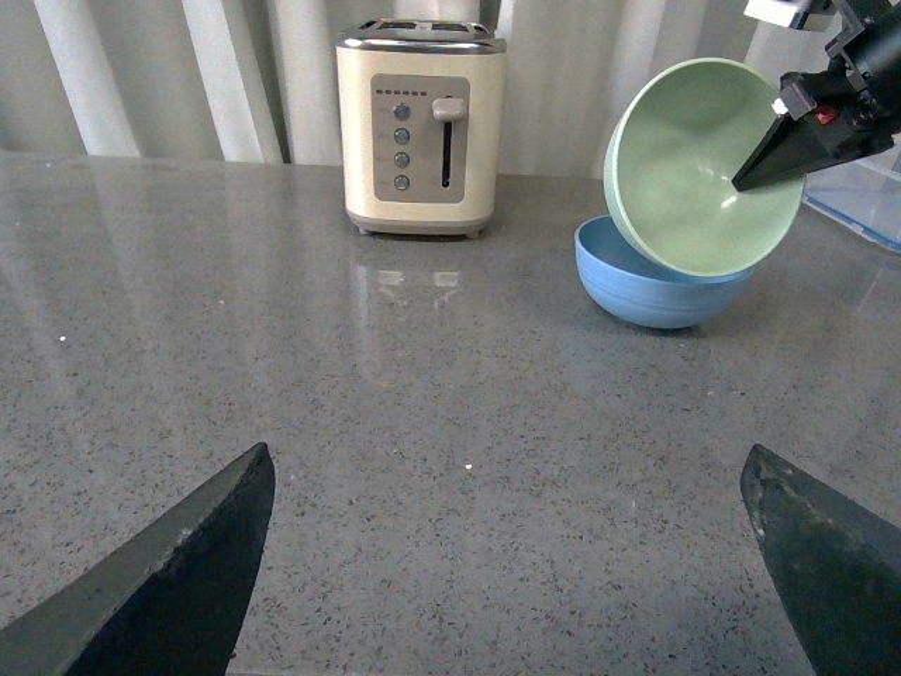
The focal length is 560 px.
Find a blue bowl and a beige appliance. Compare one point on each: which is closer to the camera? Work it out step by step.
Blue bowl: at (637, 289), depth: about 39.1 cm
Beige appliance: at (420, 83), depth: about 47.7 cm
Comparison: 39.1 < 47.7
Answer: blue bowl
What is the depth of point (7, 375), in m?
0.358
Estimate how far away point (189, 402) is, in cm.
34.3
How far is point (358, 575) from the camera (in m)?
0.248
